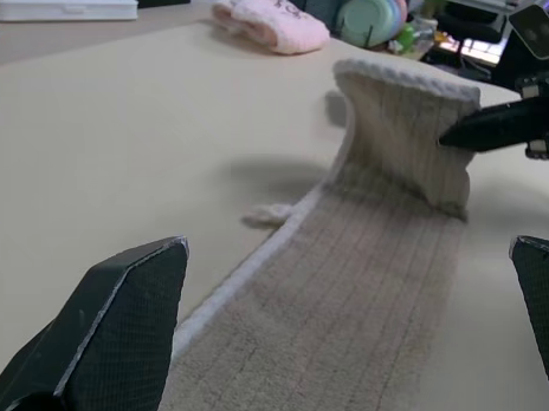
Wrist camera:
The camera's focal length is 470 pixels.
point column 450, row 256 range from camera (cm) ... 31.3
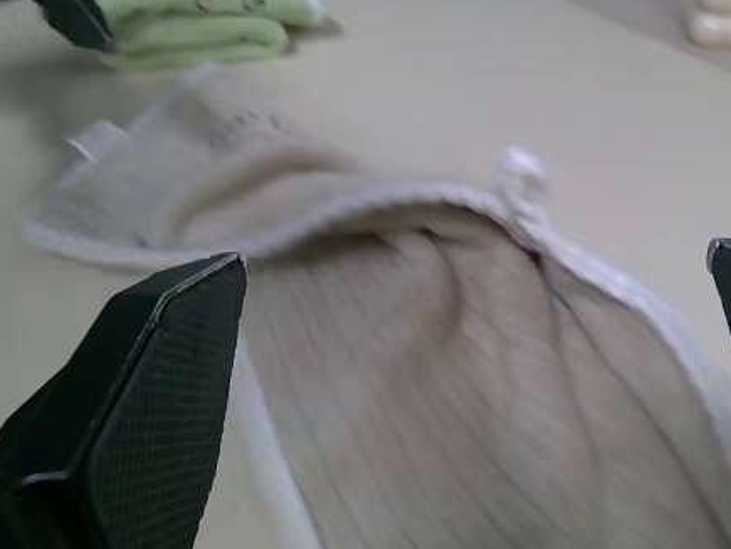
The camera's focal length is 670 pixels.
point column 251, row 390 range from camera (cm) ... 24.0
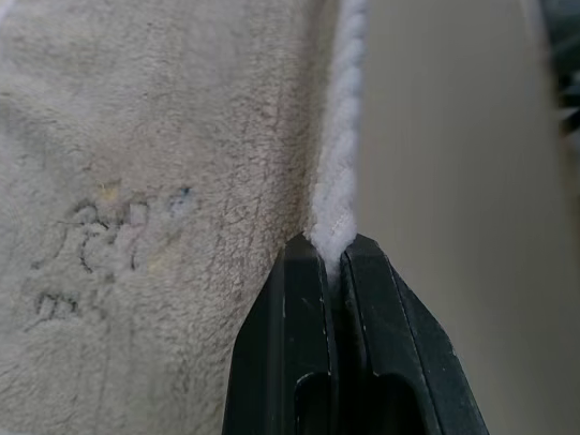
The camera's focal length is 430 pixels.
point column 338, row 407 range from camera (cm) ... 6.1
